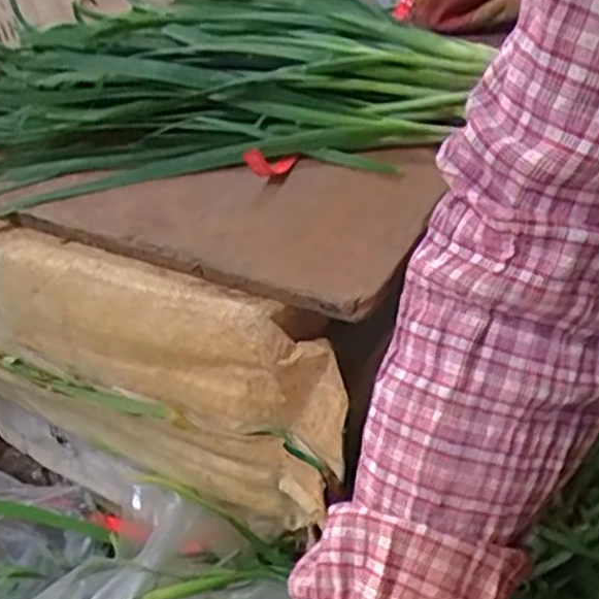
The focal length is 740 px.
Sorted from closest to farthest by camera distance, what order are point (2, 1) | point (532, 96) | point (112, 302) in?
point (532, 96) < point (112, 302) < point (2, 1)

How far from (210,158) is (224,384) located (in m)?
0.157

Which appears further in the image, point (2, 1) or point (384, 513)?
point (2, 1)

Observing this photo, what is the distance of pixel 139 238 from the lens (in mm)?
439

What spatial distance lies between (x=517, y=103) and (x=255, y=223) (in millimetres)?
186

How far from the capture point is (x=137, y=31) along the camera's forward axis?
21.42 inches

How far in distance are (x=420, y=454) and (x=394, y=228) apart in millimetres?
148

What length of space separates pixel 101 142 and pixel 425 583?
35.6cm

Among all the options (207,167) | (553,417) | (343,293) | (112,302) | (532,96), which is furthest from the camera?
(207,167)

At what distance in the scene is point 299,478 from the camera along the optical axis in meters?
0.418

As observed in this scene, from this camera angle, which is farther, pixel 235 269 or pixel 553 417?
pixel 235 269

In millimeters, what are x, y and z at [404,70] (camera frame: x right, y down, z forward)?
(67, -147, 484)

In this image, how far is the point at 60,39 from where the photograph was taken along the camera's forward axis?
574 millimetres

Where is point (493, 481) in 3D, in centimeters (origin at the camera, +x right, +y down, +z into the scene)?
(8.4, 8.0, 32.2)

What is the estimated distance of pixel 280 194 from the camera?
1.515 ft

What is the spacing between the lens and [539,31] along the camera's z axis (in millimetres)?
282

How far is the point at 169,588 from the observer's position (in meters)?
0.476

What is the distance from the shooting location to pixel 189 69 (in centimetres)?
50.9

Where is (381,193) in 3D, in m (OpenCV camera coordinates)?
(0.050, -0.064, 0.451)

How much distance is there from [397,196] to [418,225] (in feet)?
0.105

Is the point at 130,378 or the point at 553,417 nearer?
the point at 553,417

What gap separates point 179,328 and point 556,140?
22.3cm

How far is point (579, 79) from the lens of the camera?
0.899ft
